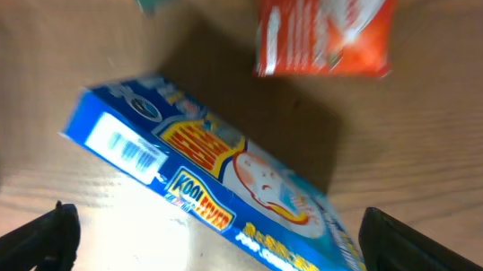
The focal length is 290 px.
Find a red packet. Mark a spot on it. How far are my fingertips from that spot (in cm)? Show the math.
Where the fingertips would meet: at (218, 229), depth: about 9.5 cm
Red packet: at (328, 2), depth: about 17.9 cm
Forward = object depth - fingertip depth = 17.9 - 9.5 = 8.4 cm
Right of the fingertips: about 6.8 cm
Down from the fingertips: about -10.9 cm
Distance = sqrt(forward^2 + right^2 + down^2) = sqrt(8.4^2 + 6.8^2 + (-10.9)^2) = 15.3 cm
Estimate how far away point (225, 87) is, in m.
0.226
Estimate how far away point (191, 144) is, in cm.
15.0
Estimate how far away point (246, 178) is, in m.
0.159
